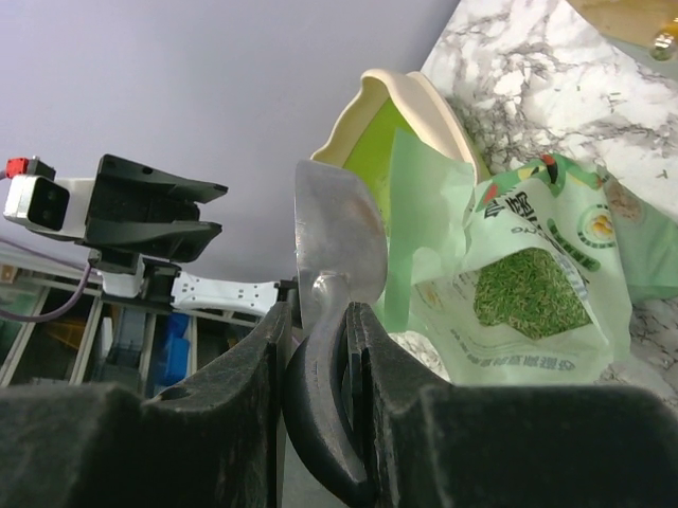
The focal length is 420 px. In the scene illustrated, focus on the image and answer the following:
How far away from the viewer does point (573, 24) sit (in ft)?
1.762

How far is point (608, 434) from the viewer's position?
0.105 ft

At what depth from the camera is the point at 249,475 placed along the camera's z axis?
7.5 cm

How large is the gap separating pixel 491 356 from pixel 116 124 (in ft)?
2.578

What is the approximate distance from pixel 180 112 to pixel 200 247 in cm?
51.5

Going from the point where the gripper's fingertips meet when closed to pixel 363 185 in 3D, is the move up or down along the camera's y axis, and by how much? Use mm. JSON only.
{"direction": "up", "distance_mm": 52}

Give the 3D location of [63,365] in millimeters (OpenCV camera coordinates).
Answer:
(-1568, 620, 2327)

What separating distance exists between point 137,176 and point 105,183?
1.26 inches

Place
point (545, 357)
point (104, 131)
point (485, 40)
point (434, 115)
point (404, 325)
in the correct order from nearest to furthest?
1. point (404, 325)
2. point (545, 357)
3. point (434, 115)
4. point (485, 40)
5. point (104, 131)

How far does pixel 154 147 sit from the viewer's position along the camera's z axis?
2.749 ft

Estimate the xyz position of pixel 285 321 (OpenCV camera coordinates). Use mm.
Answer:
(-16, 19, 124)

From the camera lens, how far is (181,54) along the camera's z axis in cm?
74.9

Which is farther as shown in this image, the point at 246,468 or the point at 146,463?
the point at 246,468

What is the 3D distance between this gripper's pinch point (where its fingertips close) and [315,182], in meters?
0.061

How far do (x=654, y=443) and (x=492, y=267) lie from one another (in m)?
0.463

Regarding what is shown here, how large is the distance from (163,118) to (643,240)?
31.48 inches

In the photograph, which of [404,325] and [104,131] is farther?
[104,131]

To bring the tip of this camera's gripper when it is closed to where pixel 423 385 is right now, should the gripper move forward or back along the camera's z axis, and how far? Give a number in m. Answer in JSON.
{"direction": "back", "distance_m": 0.074}

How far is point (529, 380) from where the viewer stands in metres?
0.317

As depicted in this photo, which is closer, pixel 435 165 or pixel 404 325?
pixel 404 325

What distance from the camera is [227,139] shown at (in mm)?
863

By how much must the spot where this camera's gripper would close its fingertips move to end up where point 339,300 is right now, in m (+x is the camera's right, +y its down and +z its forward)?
(0.006, -0.002, 0.007)

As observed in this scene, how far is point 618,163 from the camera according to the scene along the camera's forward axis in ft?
1.444

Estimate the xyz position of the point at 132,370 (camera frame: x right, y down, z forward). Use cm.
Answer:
(-121.9, 67.5, 242.6)

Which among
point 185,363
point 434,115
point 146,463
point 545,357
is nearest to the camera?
point 146,463

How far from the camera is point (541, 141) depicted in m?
0.533

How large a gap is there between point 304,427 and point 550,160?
0.374 m
